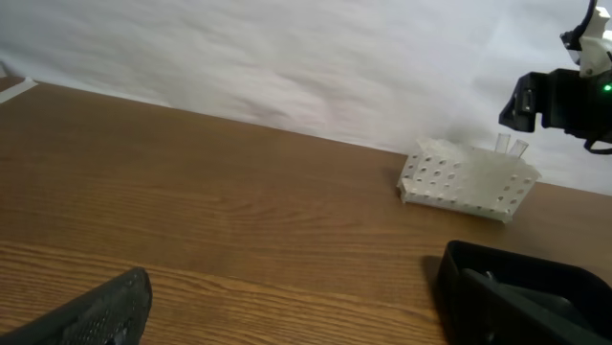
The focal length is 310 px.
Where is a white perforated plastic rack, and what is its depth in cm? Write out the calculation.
Pixel: (470, 180)
Edge pixels: (407, 159), (533, 184)
Span in pixels = sqrt((533 - 407)^2 + (184 - 159)^2) = 128 px
Physical span ≈ 18.5 cm
Depth = focal length * physical span / span in pixels = 310 * 18.5 / 128 = 44.8 cm
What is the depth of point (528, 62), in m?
0.550
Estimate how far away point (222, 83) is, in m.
0.596
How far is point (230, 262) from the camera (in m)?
0.322
